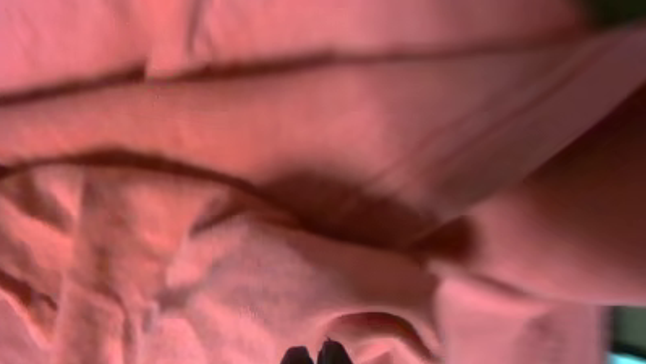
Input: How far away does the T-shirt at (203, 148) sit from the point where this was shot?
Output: Looks like 15.2 centimeters.
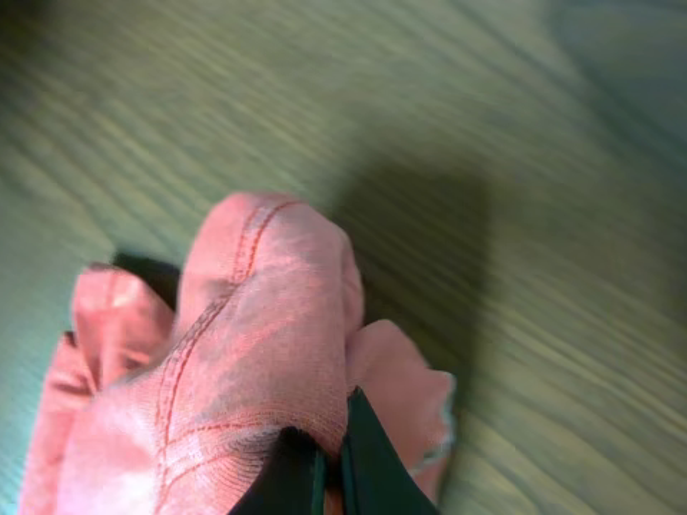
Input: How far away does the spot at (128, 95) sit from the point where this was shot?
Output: Looks like 26.4 centimeters.
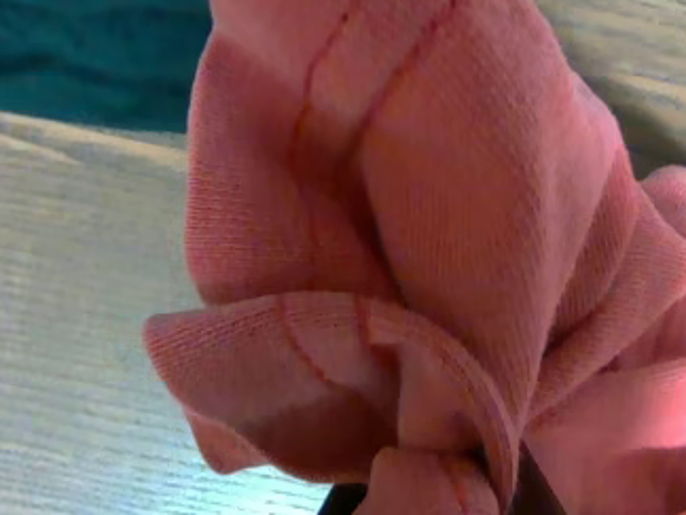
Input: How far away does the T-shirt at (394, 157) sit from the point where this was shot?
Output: Looks like 9.3 centimeters.
